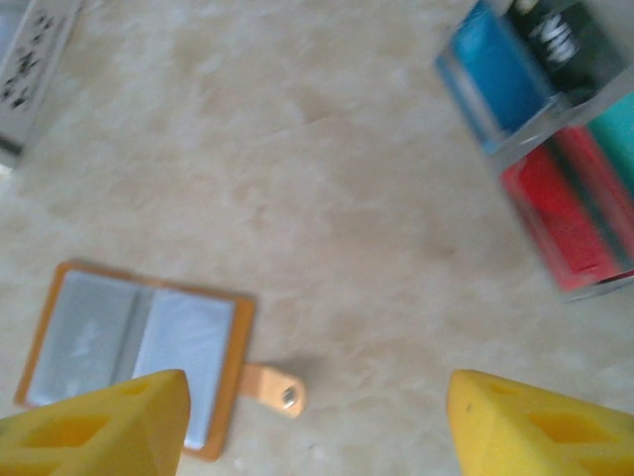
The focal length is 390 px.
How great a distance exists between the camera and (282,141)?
0.982ft

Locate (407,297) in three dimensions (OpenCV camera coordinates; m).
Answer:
(0.060, 0.036, 0.258)

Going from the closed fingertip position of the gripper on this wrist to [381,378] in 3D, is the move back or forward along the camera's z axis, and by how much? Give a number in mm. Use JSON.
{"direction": "forward", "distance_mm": 155}

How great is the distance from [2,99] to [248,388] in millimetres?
305

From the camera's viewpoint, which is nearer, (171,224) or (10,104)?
(171,224)

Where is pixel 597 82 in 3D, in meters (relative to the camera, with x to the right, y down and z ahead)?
(0.153, -0.087, 0.210)

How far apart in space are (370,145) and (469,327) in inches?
5.66

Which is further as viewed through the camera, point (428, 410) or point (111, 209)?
point (111, 209)

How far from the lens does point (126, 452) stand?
0.212ft

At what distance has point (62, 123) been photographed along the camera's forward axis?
33.7cm

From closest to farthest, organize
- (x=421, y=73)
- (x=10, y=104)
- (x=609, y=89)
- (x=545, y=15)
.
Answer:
(x=609, y=89) < (x=545, y=15) < (x=421, y=73) < (x=10, y=104)

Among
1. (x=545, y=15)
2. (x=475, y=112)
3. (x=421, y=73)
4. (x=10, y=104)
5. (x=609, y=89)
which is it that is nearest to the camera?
(x=609, y=89)

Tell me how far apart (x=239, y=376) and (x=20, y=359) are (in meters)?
0.175

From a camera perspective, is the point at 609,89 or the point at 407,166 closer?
the point at 609,89

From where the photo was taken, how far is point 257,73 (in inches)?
12.50

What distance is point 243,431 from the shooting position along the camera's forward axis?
253mm

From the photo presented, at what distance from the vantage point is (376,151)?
0.285 metres

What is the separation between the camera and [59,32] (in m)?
0.350

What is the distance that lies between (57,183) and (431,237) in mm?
303

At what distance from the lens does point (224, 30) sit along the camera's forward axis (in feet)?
1.094

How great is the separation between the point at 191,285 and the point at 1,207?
7.51 inches

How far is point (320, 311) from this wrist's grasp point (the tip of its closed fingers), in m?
0.171

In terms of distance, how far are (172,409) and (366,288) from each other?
0.191m

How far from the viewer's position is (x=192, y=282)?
0.283 metres

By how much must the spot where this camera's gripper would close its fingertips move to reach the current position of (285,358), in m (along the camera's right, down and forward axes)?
(-0.022, 0.042, 0.167)

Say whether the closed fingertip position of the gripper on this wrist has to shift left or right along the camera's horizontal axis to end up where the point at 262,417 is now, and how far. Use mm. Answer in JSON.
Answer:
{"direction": "left", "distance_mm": 37}

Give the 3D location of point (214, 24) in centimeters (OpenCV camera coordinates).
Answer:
(-9.0, -19.0, 33.7)
